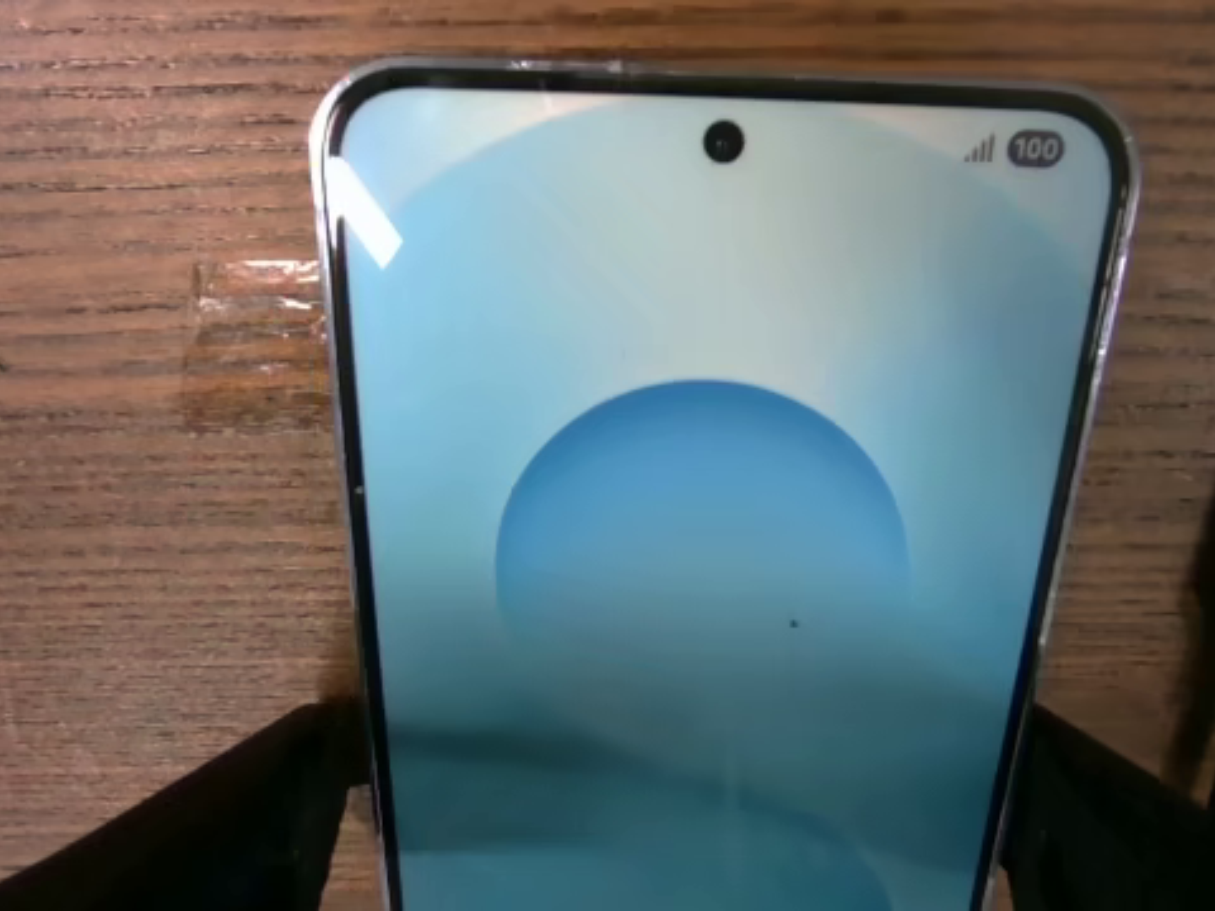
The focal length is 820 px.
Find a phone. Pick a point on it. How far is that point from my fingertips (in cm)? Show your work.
Where the fingertips would meet: at (666, 748), depth ~ 9.5 cm
Phone: at (720, 299), depth ~ 7.3 cm
Ahead = object depth - fingertip depth = 7.3 - 9.5 = -2.2 cm
Right of the fingertips ~ 0.5 cm
Down from the fingertips ~ -4.8 cm
Straight-line distance = sqrt(ahead**2 + right**2 + down**2) = sqrt((-2.2)**2 + 0.5**2 + (-4.8)**2) = 5.3 cm
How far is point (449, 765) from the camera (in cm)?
8.8
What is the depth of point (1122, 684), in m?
0.095
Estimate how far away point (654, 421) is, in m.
0.076
